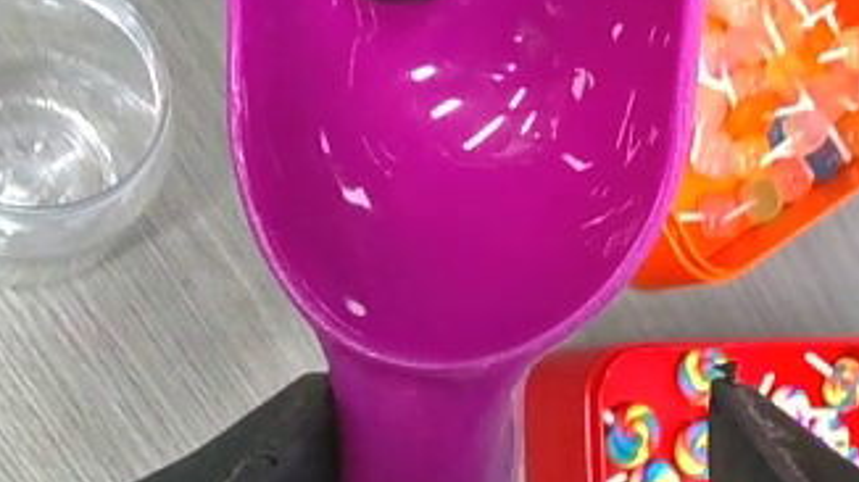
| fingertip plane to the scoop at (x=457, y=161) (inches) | 0.8 |
